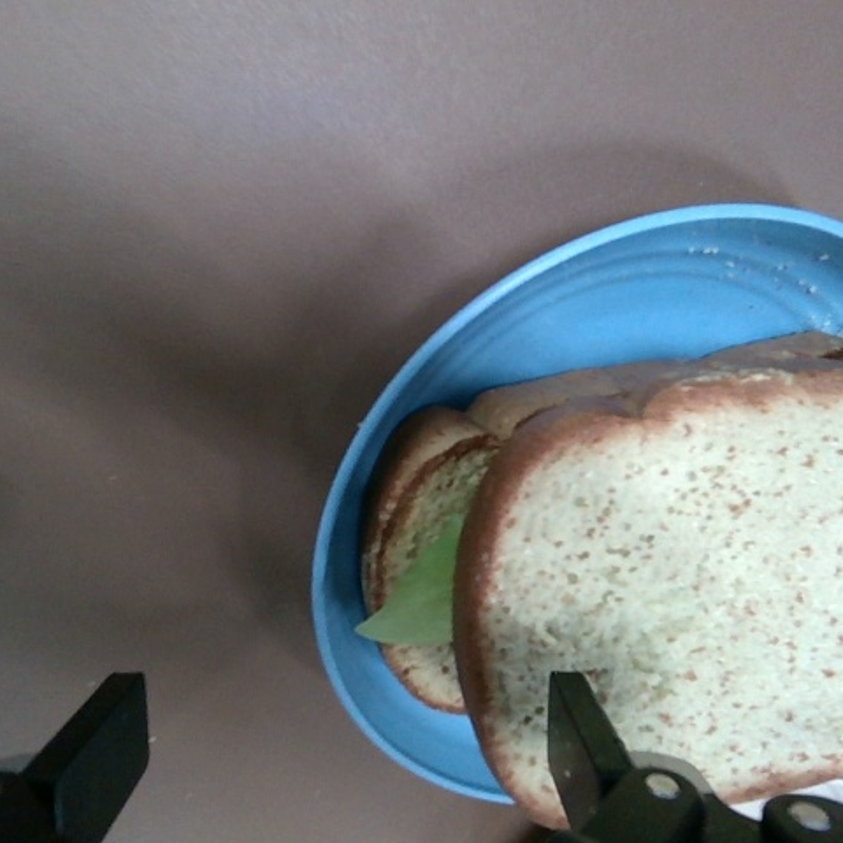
[INFO] the blue plate at pixel (689, 281) in-plane fingertip correction: 8.9cm to the right / 10.0cm up
[INFO] fingers to the blue plate at pixel (689, 281) forward along the gripper's axis: 2.5cm
[INFO] the sandwich at pixel (708, 534) lateral displacement from the gripper axis: 7.7cm to the right
[INFO] camera-to-sandwich at pixel (708, 534) distance: 14.2cm
